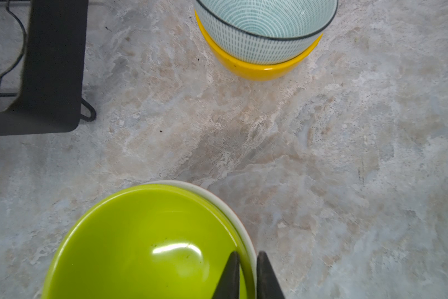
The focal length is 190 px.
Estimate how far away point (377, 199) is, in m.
0.20
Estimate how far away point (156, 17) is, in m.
0.21
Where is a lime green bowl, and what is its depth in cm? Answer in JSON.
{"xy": [137, 266], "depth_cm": 13.0}
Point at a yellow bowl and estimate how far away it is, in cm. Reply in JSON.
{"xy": [255, 72], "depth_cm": 15.7}
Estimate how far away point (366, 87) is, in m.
0.22
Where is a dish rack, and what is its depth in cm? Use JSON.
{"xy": [45, 109], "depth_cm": 14.5}
